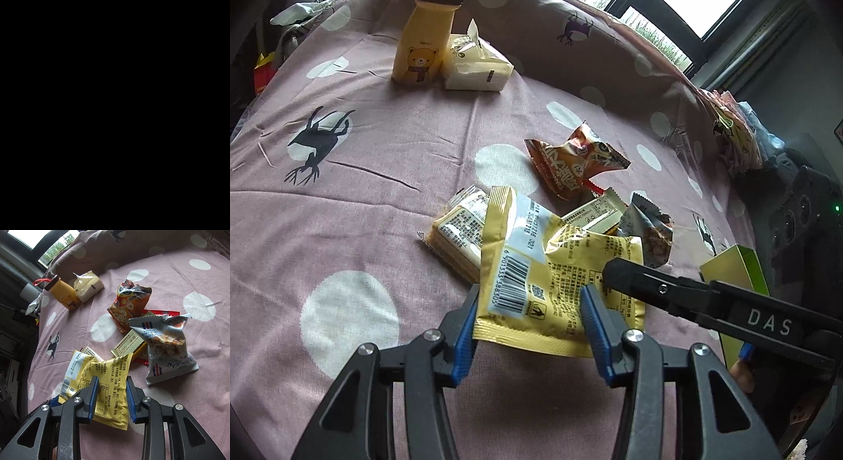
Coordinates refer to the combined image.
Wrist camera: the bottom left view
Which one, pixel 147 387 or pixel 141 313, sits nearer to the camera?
pixel 147 387

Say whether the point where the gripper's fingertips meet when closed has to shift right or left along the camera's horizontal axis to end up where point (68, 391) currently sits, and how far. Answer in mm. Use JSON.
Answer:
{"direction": "left", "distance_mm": 62}

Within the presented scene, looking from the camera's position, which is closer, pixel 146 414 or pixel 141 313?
pixel 146 414

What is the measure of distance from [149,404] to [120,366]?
2.20 inches

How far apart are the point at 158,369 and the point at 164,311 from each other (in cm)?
10.4

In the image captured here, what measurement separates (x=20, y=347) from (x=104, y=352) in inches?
90.82

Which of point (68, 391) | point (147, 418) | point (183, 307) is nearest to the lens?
point (147, 418)

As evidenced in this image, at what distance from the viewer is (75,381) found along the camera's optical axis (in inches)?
5.51

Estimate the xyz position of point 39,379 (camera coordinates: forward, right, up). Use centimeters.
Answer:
(28.0, -24.7, -11.1)

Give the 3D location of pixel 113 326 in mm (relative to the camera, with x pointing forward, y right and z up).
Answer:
(219, -2, 37)

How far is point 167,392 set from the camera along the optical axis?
12.1 centimetres

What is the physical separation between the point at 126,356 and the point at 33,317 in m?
1.347

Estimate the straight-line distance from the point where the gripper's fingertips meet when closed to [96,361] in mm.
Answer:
34

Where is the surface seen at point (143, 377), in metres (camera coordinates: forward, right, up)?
(0.147, 0.041, -0.047)

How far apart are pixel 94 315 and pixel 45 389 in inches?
9.84

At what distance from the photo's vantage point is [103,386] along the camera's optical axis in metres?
0.115

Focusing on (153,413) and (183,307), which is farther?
(183,307)

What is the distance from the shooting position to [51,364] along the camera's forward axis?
0.277m

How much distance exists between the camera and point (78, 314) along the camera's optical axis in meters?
0.311

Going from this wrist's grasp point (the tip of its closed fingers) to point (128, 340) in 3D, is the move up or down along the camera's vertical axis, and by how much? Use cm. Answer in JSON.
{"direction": "up", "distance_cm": 5.0}

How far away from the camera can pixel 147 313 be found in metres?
0.163

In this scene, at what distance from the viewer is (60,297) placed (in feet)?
0.982

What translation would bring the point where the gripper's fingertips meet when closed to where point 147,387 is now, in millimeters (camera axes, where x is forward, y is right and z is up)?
(11, 49, -14)

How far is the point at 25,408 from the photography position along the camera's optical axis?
3.451 feet

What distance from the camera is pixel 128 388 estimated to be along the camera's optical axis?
0.095 m

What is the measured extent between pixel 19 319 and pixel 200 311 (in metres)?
1.433

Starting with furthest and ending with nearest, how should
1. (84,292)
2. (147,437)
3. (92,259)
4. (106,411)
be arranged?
(92,259)
(84,292)
(106,411)
(147,437)
